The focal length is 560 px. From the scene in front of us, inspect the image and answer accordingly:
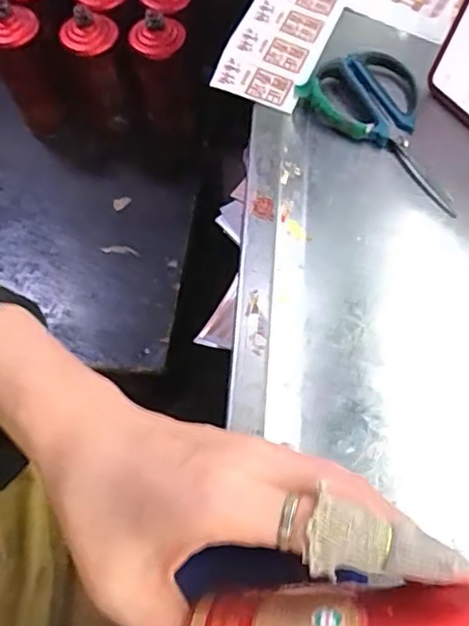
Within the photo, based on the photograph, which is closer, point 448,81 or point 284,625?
point 284,625

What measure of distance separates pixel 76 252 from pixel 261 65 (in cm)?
50.4

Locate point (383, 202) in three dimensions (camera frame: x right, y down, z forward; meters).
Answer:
(0.114, -0.081, 0.432)

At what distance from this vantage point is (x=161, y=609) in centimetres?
20.3

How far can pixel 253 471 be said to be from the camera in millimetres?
205

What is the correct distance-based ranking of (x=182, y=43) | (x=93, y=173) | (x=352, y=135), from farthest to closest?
(x=93, y=173)
(x=182, y=43)
(x=352, y=135)

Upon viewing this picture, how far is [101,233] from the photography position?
92.1 cm

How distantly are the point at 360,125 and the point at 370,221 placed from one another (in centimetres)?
8.6

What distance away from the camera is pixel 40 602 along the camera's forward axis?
0.339 metres

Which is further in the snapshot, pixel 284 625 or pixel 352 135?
pixel 352 135

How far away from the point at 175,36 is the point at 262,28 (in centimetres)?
38.9

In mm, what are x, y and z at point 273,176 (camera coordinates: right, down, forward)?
(32, -100, 442)

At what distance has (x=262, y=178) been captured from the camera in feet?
1.441

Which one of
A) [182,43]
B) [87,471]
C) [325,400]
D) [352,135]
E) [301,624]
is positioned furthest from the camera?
[182,43]

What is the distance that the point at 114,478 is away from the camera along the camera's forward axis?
21.9cm

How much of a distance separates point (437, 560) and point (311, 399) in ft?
0.574

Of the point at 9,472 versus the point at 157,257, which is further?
the point at 157,257

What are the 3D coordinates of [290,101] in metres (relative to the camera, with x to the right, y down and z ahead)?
(0.048, -0.166, 0.479)

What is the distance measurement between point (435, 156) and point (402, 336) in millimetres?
180

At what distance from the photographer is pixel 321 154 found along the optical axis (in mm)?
456

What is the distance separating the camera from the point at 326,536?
18.3 centimetres

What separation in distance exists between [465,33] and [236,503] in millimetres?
423

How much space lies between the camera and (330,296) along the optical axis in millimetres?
386
